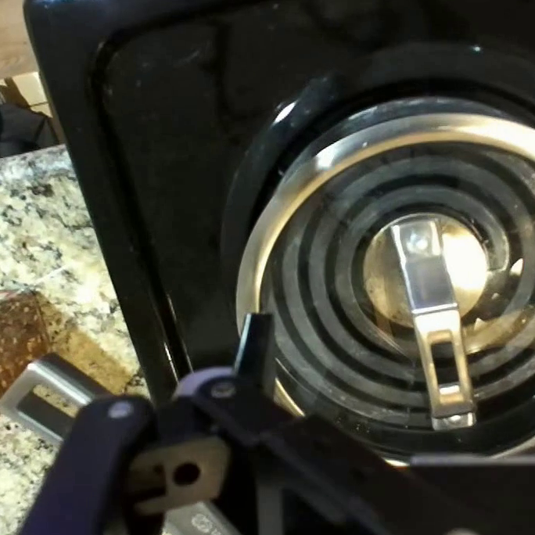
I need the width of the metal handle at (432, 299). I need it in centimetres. I'd say 1.8 centimetres.
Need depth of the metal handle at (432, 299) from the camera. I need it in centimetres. About 22.7 centimetres from the camera.
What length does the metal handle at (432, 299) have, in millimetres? 92 millimetres, roughly.
